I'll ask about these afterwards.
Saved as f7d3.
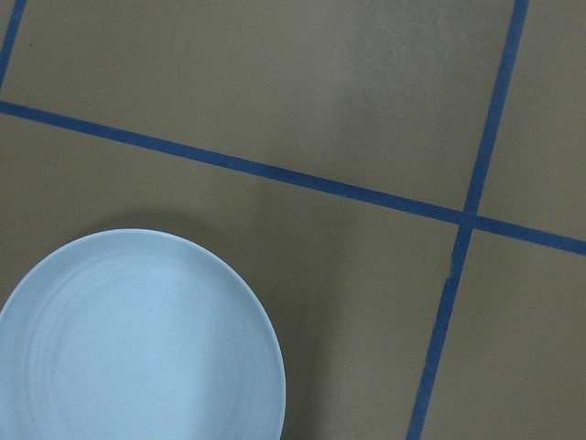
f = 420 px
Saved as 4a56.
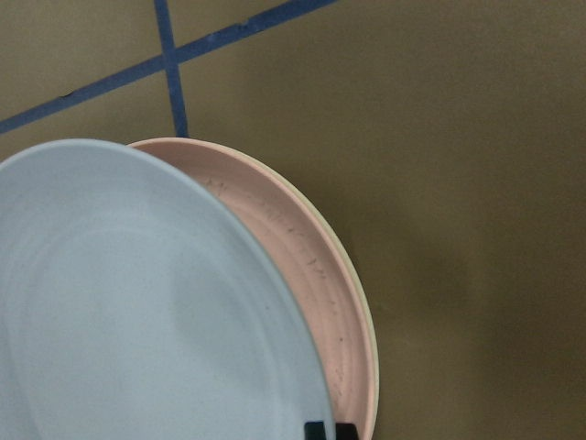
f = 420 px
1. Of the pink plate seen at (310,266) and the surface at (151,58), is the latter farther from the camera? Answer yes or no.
Yes.
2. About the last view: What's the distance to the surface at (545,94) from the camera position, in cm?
Around 18.3 centimetres.
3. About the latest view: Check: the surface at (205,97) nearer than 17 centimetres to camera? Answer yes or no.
No.
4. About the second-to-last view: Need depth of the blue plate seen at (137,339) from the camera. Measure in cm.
32.7 centimetres from the camera.
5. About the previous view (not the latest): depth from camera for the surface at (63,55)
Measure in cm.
Close to 34.9 centimetres.
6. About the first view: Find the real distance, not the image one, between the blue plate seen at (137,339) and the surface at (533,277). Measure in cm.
Roughly 29.9 centimetres in a straight line.
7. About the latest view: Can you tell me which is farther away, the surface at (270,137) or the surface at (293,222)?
It's the surface at (270,137).
